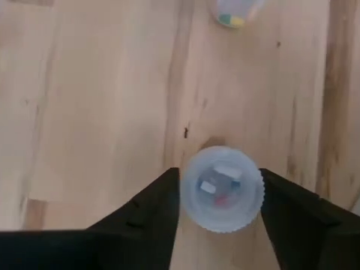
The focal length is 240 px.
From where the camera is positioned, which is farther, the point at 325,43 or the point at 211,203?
the point at 325,43

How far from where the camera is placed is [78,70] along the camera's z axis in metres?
0.171

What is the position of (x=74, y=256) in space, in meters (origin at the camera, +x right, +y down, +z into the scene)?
(-0.015, 0.018, 0.036)

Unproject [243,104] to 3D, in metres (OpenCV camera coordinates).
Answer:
(0.042, -0.020, 0.157)

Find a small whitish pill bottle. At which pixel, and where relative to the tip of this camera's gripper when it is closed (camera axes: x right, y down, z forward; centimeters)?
(222, 188), offset (-0.3, 0.1, -1.8)

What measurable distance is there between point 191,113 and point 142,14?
78mm

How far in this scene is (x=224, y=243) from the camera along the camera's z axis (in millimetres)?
148

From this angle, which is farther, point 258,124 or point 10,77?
point 10,77

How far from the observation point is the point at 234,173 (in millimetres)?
90

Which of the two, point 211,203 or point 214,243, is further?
point 214,243

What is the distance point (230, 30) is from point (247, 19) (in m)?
0.015

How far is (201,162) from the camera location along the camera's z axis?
0.092 meters

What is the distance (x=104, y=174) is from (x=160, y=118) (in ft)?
0.168

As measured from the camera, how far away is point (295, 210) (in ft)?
0.225

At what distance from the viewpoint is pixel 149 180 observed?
0.158 m

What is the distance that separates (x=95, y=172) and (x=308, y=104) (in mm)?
145

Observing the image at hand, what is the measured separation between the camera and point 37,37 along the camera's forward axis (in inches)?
6.98

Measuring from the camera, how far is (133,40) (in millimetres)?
170
